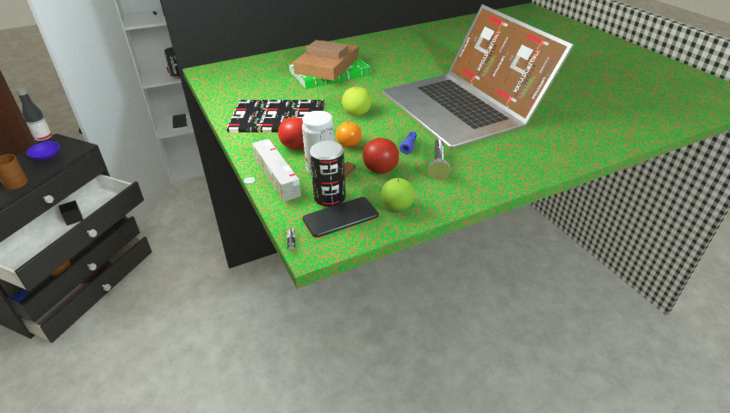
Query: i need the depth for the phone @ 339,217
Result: The phone @ 339,217 sits about 0.99 m away.
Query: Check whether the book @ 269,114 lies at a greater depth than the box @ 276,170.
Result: Yes
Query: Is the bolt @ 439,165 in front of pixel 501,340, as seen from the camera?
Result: Yes
